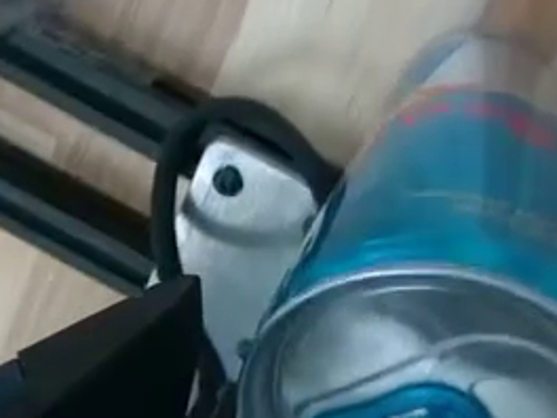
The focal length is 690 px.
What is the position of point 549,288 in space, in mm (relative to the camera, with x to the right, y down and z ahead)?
(32, 9, 78)

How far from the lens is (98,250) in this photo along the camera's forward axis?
9.63 inches

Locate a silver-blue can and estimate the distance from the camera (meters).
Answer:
[442,378], 0.084 meters

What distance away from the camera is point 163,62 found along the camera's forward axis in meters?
0.23

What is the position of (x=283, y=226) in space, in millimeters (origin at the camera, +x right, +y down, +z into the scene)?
(2, 5, 212)

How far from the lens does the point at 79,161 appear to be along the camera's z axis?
0.25 metres

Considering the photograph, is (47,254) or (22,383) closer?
(22,383)

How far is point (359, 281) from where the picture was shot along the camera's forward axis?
82 millimetres

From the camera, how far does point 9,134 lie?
0.836ft

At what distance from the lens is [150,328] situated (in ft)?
0.29

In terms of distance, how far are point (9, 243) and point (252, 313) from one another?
112 millimetres

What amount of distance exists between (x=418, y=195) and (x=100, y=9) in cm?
16.2

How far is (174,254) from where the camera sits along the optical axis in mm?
223

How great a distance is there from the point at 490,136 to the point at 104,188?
0.17 metres

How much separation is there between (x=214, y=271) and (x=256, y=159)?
0.04 meters

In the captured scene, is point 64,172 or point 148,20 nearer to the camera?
point 148,20

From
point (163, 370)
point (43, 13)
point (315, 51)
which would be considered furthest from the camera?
point (43, 13)

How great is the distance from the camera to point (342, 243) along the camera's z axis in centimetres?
8.9
